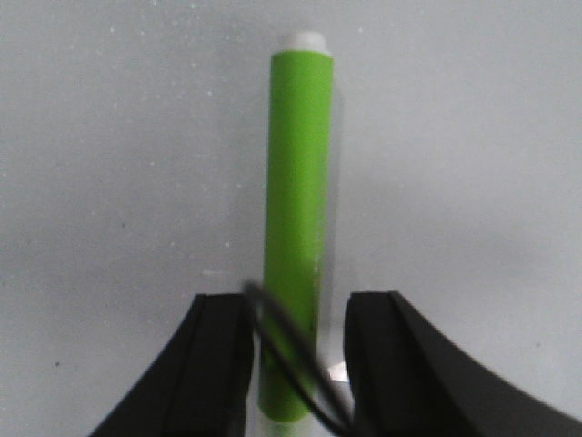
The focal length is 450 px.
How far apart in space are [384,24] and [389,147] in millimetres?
31

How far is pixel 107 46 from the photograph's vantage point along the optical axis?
0.117 meters

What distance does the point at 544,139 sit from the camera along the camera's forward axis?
11.8cm

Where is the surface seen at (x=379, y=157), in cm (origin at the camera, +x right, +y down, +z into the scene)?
(2.4, -1.3, 11.9)

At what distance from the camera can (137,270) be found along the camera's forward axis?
124 mm

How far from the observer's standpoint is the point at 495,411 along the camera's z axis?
0.066m

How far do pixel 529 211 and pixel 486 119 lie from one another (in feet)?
0.089

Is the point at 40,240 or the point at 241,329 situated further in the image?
the point at 40,240

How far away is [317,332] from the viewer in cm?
12.3

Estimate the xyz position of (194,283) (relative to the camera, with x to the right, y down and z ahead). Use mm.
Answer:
(-26, 21, 124)

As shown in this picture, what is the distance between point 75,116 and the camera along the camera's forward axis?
11.9 cm

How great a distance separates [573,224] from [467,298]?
0.034m

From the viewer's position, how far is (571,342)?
124 millimetres

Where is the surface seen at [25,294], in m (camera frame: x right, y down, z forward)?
(-0.072, 0.024, 0.125)

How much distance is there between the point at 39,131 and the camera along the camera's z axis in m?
0.120

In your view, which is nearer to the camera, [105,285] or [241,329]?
[241,329]

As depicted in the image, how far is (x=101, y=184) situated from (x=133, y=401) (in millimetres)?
66

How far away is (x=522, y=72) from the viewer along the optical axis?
0.381ft

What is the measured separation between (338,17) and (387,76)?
1.9 centimetres

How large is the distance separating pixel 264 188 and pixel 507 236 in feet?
0.219
